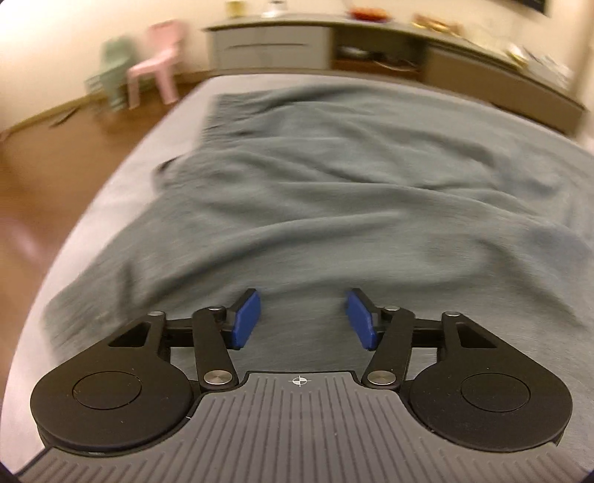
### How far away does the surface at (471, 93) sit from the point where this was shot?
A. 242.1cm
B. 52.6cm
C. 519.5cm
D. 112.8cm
D

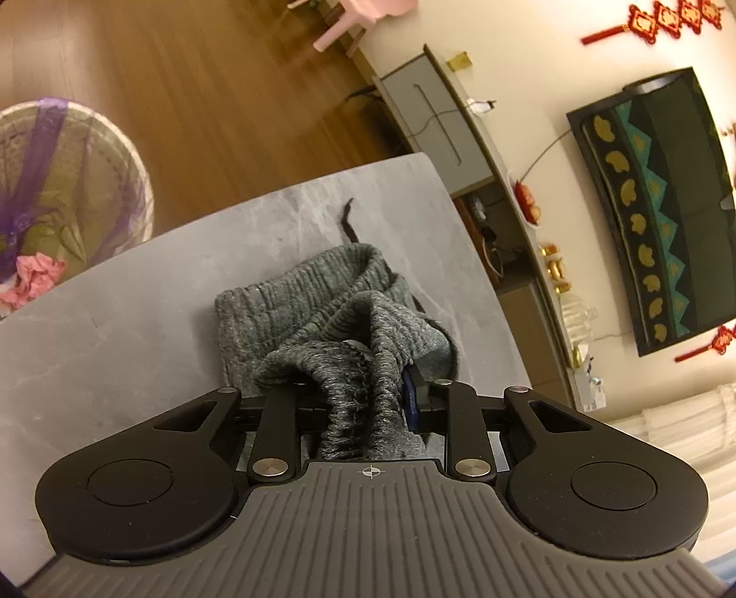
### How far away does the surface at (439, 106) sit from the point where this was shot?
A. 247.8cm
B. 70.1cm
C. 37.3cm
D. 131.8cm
D

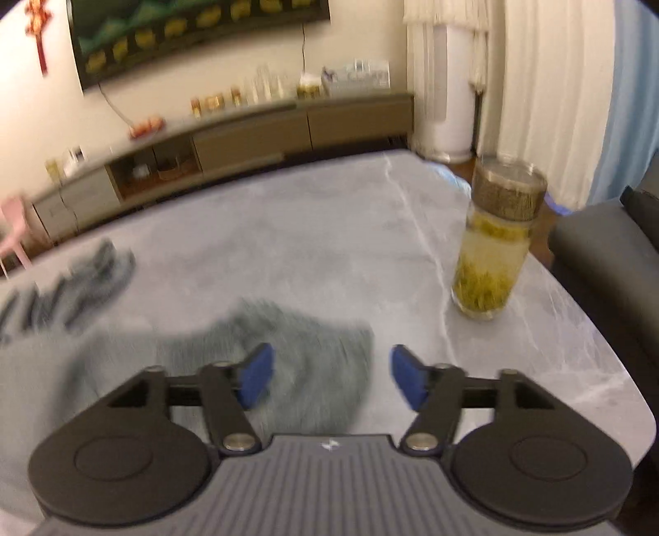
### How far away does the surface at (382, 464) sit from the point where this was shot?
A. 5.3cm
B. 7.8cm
A

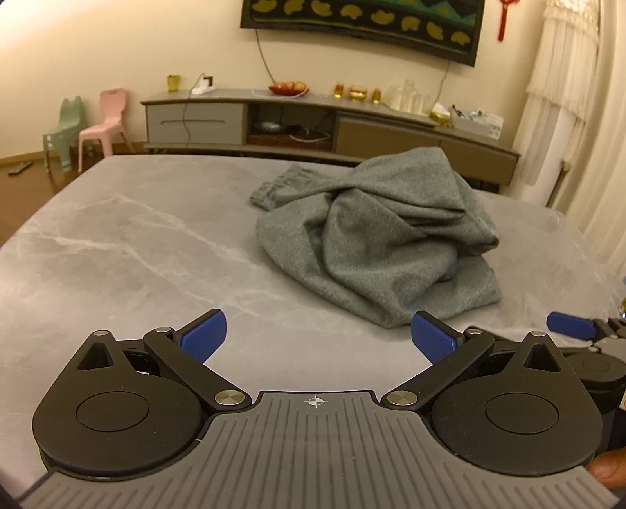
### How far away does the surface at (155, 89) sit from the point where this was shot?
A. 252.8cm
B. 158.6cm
B

